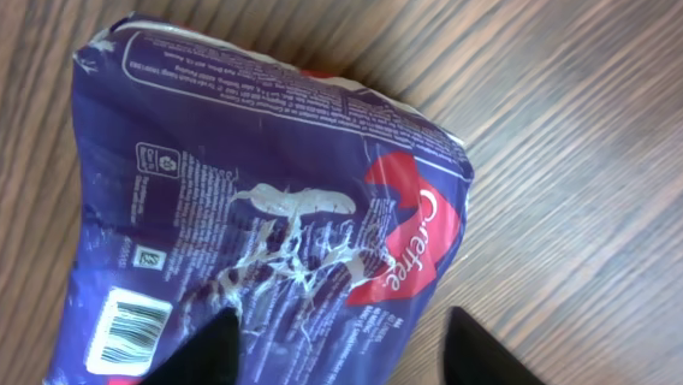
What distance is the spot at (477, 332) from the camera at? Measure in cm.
approx. 7.6 cm
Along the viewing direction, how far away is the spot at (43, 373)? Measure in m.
approx. 0.214 m
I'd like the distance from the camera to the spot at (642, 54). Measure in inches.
approx. 6.2 in
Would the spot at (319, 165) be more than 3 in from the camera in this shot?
yes
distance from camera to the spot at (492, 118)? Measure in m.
approx. 0.164 m
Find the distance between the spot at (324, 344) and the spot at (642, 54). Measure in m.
approx. 0.166 m
